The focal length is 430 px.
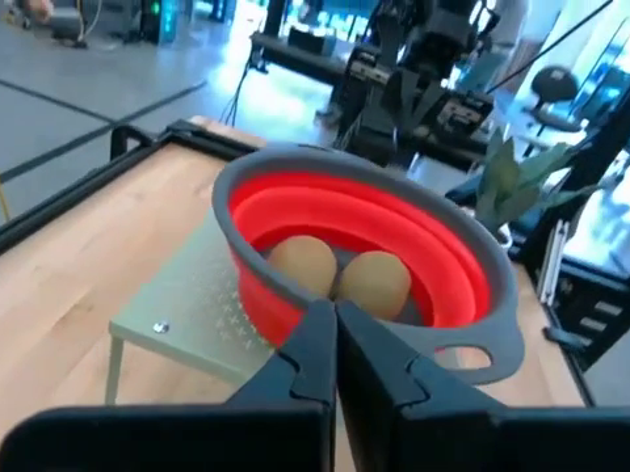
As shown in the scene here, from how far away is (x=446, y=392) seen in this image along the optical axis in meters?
0.062

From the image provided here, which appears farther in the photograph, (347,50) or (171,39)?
(171,39)

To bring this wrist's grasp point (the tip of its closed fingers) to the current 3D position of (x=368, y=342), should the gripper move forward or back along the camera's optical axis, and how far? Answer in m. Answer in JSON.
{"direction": "back", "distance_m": 0.030}

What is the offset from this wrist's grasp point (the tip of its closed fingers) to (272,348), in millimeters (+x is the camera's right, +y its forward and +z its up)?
(-31, 157, -51)

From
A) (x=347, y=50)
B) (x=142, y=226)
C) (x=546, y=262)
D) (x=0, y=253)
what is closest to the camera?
(x=0, y=253)

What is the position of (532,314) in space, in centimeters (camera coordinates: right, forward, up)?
(34.1, 68.6, -12.3)

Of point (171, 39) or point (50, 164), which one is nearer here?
point (50, 164)

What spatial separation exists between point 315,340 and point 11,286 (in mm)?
473

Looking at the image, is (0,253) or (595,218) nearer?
(0,253)

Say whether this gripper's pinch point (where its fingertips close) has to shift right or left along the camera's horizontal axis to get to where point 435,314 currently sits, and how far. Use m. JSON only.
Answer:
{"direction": "right", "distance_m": 0.080}

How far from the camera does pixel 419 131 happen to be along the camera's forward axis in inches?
21.37

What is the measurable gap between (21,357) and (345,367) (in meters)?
0.399

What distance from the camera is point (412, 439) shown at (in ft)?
0.178

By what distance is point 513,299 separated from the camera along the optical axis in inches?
9.74

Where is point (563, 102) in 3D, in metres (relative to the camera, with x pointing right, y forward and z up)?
(2.003, 3.535, 1.076)

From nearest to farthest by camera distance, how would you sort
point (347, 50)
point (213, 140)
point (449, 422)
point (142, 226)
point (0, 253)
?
1. point (449, 422)
2. point (0, 253)
3. point (142, 226)
4. point (213, 140)
5. point (347, 50)

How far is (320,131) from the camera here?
136.40 inches

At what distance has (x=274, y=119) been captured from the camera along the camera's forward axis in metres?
3.401

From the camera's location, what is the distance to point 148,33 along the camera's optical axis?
15.023 feet

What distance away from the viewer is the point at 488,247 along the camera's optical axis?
0.984 feet

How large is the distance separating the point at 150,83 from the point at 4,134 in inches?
61.36

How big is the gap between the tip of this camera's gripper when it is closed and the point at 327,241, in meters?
0.254

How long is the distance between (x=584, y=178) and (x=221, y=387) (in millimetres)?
649

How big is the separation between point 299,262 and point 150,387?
220 millimetres

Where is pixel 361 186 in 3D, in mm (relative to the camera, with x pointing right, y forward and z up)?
(38, 359, 41)

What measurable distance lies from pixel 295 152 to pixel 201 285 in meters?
0.127

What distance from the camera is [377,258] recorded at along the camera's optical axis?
11.75 inches
